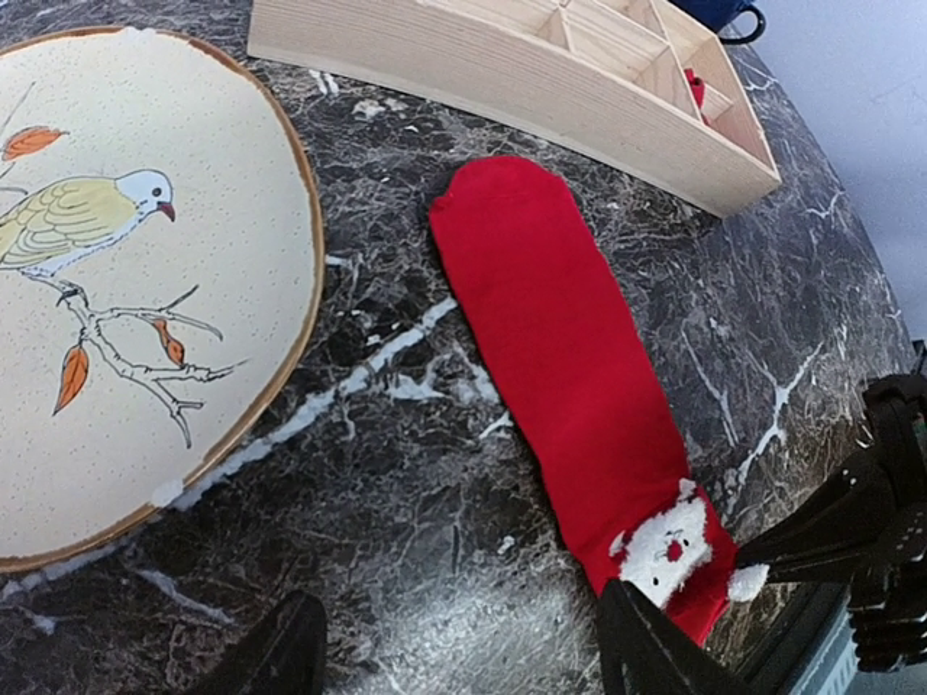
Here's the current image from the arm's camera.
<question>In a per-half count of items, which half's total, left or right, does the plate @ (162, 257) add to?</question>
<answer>left</answer>
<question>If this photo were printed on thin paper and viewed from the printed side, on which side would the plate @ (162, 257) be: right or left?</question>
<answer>left</answer>
